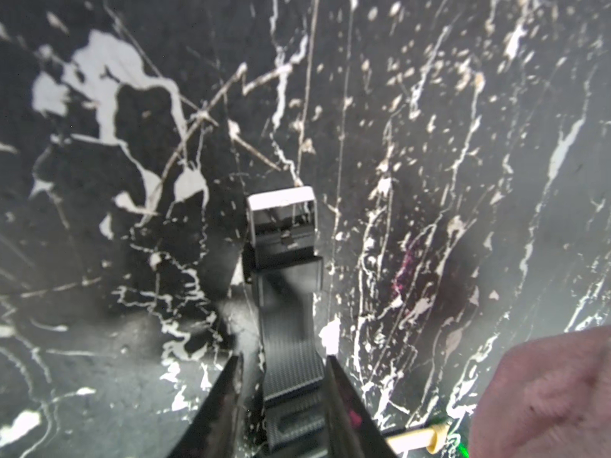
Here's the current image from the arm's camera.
Along the viewing direction, how far away is the spot at (x=466, y=229)?
(A) 12.3 centimeters (B) 18.2 centimeters

(A)

How far away does the spot at (x=506, y=239) sit from the point where this was shot?
(A) 6.4 centimeters (B) 30.7 centimeters (C) 14.0 centimeters

(C)

how far between the spot at (x=506, y=239) and the spot at (x=137, y=247)
(A) 8.0 centimeters (B) 16.4 centimeters

(B)

Estimate the true distance between the spot at (x=259, y=111) and the spot at (x=405, y=402).
(A) 17.7 centimeters (B) 10.2 centimeters

(A)

Hey, which is nearer the camera, the spot at (x=584, y=20) or the spot at (x=335, y=63)?
(A) the spot at (x=584, y=20) (B) the spot at (x=335, y=63)

(B)

From this vantage point, how far off is the spot at (x=405, y=402)?
(A) 26.5 centimeters (B) 42.3 centimeters (C) 16.5 centimeters (D) 10.3 centimeters

(C)

